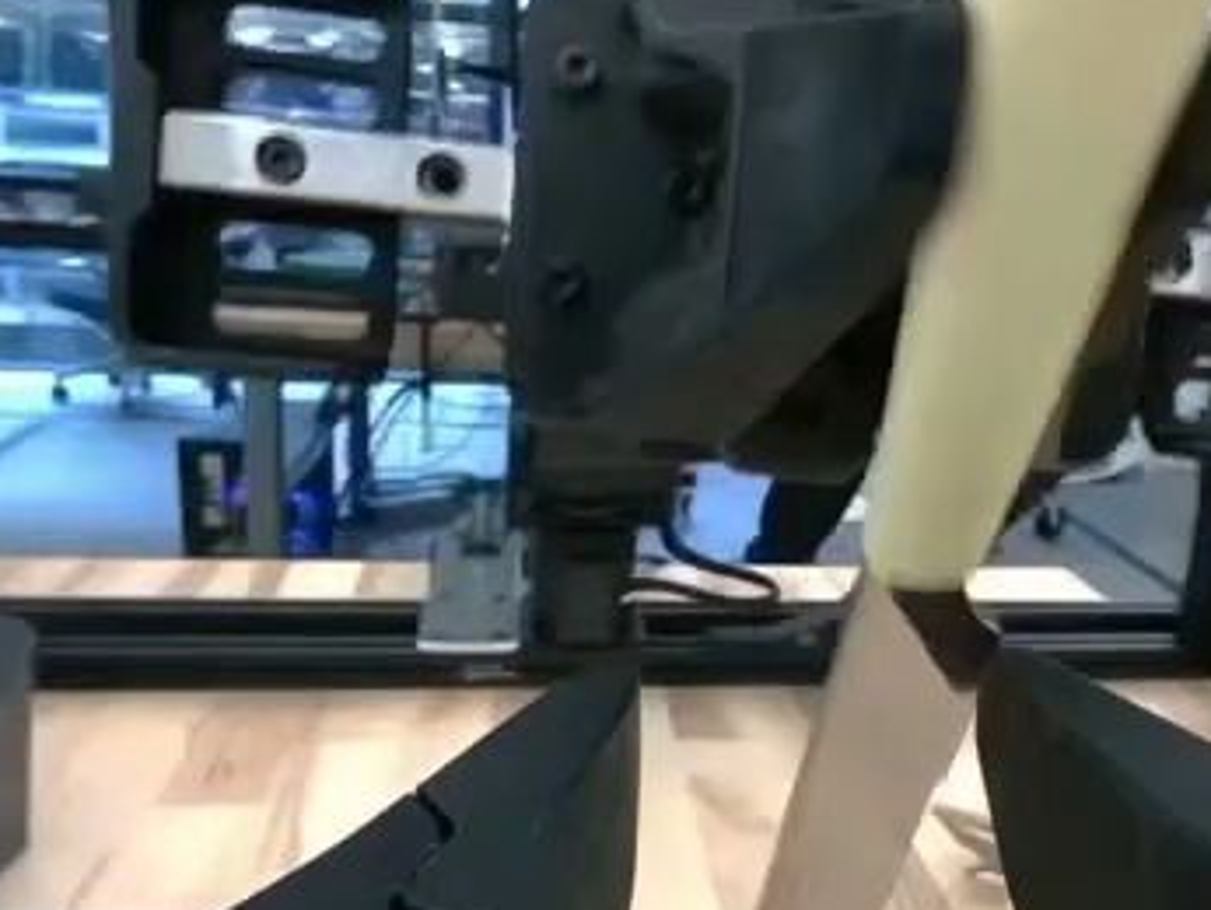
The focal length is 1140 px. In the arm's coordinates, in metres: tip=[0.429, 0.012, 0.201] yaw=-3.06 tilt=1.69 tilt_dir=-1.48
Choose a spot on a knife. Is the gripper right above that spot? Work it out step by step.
Knife: at (1090, 36)
Where the gripper would land: (812, 702)
Offset right in the picture: about 0.011 m
Offset up in the picture: about -0.027 m (measured parallel to the ground, though from here the point appears above the landing spot)
Picture right, in the arm's axes = (cos(yaw), sin(yaw)) = (cos(-3.06), sin(-3.06)) = (-0.997, -0.082)
Picture up, in the arm's axes = (-sin(yaw), cos(yaw)) = (0.082, -0.997)
Move = offset right * picture right + offset up * picture up = 0.011 * (-0.997, -0.082) + (-0.027) * (0.082, -0.997) = (-0.013, 0.026) m
New position = tip + move = (0.429, 0.012) + (-0.013, 0.026) = (0.416, 0.038) m
Length of the move = sqrt((-0.013)^2 + 0.026^2) = 0.029 m
Lined up (within 0.02 m)? 0.029 >= 0.02, so no
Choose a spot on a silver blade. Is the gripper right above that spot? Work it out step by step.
Silver blade: at (901, 698)
Where the gripper would land: (812, 702)
Offset right in the picture: about 0.007 m
Offset up in the picture: about -0.008 m
Picture right, in the arm's axes = (cos(yaw), sin(yaw)) = (cos(-3.06), sin(-3.06)) = (-0.997, -0.082)
Picture up, in the arm's axes = (-sin(yaw), cos(yaw)) = (0.082, -0.997)
Move = offset right * picture right + offset up * picture up = 0.007 * (-0.997, -0.082) + (-0.008) * (0.082, -0.997) = (-0.008, 0.007) m
New position = tip + move = (0.429, 0.012) + (-0.008, 0.007) = (0.421, 0.019) m
Length of the move = sqrt((-0.008)^2 + 0.007^2) = 0.011 m
Lined up (within 0.02 m)? 0.011 < 0.02, so yes
